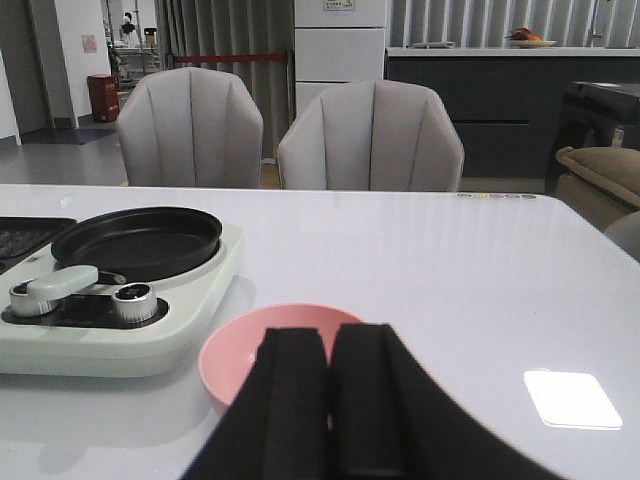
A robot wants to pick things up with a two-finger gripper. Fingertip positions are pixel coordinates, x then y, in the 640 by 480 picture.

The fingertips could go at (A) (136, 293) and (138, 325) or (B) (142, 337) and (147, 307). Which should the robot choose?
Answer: A

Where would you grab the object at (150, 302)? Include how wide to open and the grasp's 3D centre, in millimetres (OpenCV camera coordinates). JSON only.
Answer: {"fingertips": [[100, 315], [169, 306]], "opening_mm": 51, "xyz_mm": [-144, 65, 392]}

